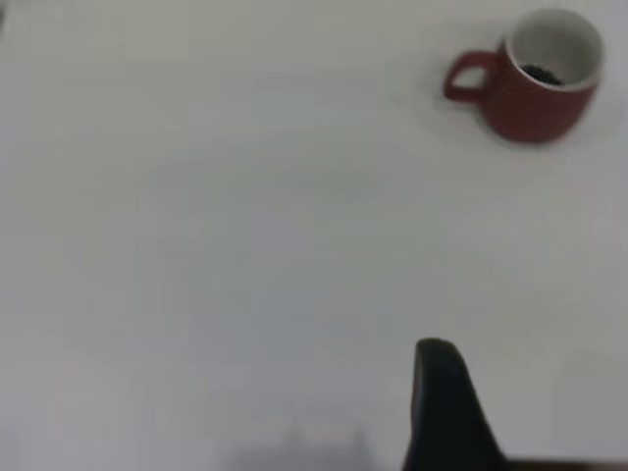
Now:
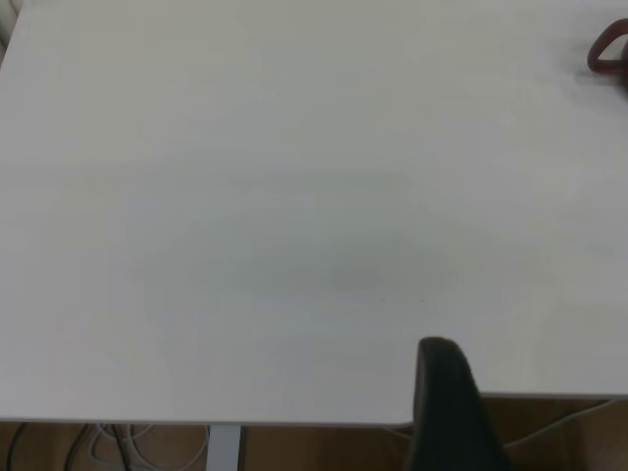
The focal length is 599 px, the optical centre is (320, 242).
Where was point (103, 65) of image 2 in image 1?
[101, 80]
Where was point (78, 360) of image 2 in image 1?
[89, 412]
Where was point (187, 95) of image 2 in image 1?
[192, 118]
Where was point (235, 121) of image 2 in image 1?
[241, 149]
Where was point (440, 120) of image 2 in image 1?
[457, 151]
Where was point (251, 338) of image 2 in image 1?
[260, 391]
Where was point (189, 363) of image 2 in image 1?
[199, 417]
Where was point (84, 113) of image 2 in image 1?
[84, 137]
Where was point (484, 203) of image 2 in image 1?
[500, 249]
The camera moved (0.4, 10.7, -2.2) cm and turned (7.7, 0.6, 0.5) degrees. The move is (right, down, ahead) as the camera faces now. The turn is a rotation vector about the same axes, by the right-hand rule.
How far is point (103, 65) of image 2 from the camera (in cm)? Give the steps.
Match in image 1: (101, 80)
Lens distortion: small
Without the rotation = (101, 80) rotated by (-7.7, -0.6, -0.5) degrees = (99, 165)
Shift in y = 165 − 65 = 100 px
Pixels from centre = 165 − 242 = -77 px
Depth = (focal length × move down − pixels from centre × move ahead) / shift = (599 × 10.7 − (-77) × (-2.2)) / 100 = (6409.3 − 169.4) / 100 = 6239.9 / 100 = 62.4 cm
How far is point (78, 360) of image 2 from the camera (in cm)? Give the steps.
Match in image 1: (89, 412)
Lens distortion: small
Without the rotation = (89, 412) rotated by (-7.7, -0.6, -0.5) degrees = (72, 506)
Shift in y = 506 − 360 = 146 px
Pixels from centre = 506 − 242 = 264 px
Depth = (focal length × move down − pixels from centre × move ahead) / shift = (599 × 10.7 − 264 × (-2.2)) / 146 = (6409.3 − (-580.8)) / 146 = 6990.1 / 146 = 47.9 cm
